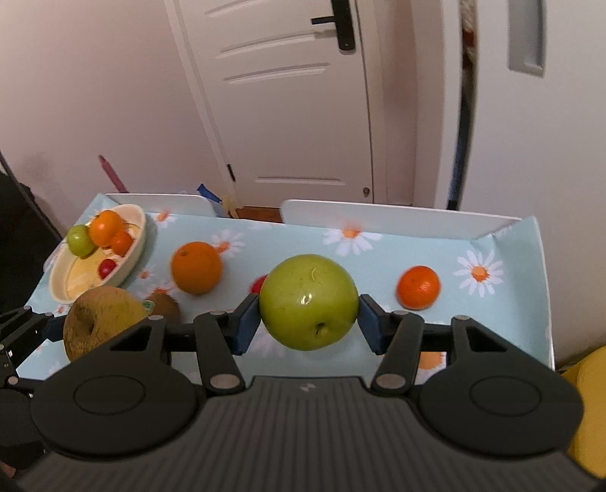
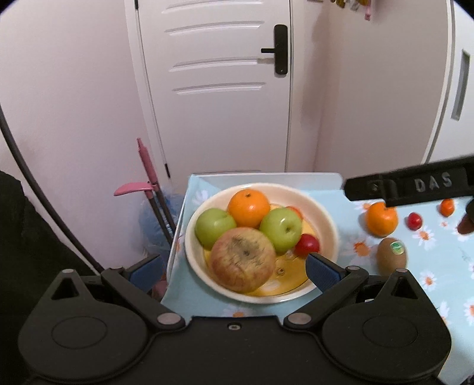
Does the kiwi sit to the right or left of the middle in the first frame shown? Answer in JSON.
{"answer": "left"}
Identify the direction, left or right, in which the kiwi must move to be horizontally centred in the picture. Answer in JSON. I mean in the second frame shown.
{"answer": "left"}
